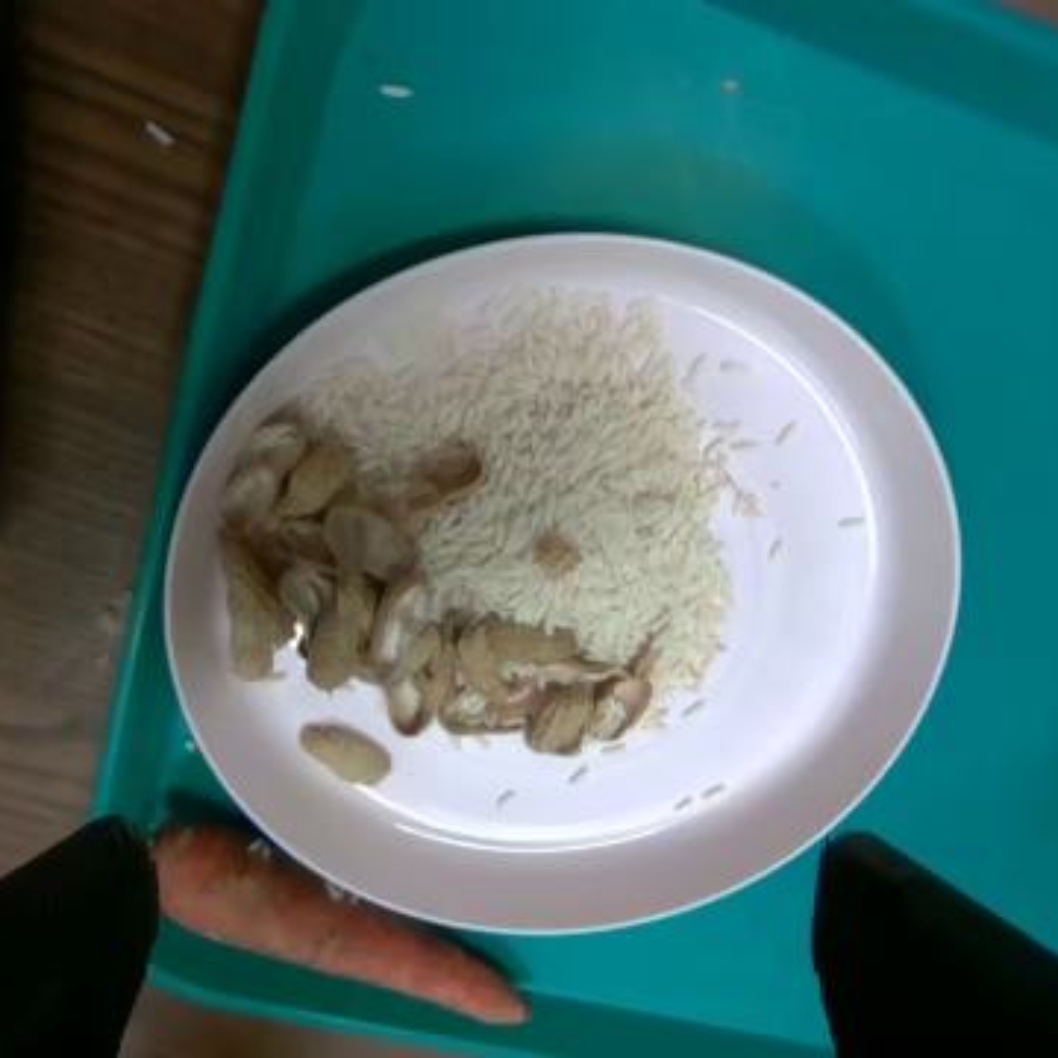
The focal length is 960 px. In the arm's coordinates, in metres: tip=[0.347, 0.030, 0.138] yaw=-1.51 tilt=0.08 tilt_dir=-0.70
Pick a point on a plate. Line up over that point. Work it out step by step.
Plate: pixel (836, 589)
Where the gripper would land: (453, 456)
Offset right in the image: about 0.097 m
Offset up in the image: about -0.038 m
Image right, in the arm's axes = (cos(yaw), sin(yaw)) = (cos(-1.51), sin(-1.51)) = (0.061, -0.998)
Image up, in the arm's axes = (-sin(yaw), cos(yaw)) = (0.998, 0.061)
Move = offset right * image right + offset up * image up = 0.097 * (0.061, -0.998) + (-0.038) * (0.998, 0.061) = (-0.032, -0.099) m
Goal = tip + move = (0.347, 0.030) + (-0.032, -0.099) = (0.315, -0.069) m
Length of the move = sqrt((-0.032)^2 + (-0.099)^2) = 0.104 m
Lined up before moving (within 0.02 m)? 0.104 >= 0.02, so no
